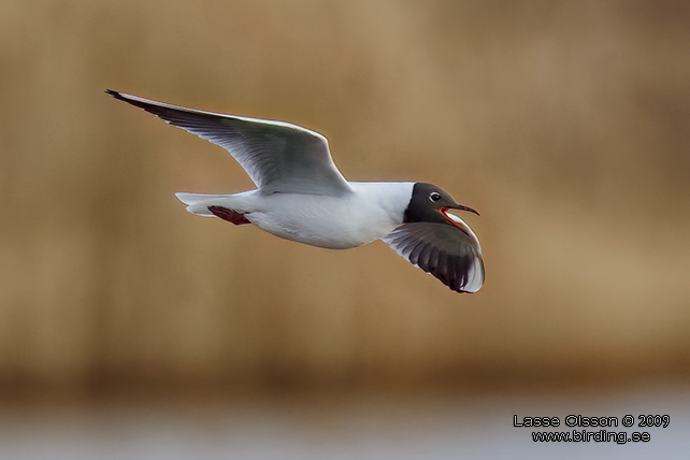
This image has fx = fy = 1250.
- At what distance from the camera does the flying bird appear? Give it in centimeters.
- approximately 140cm
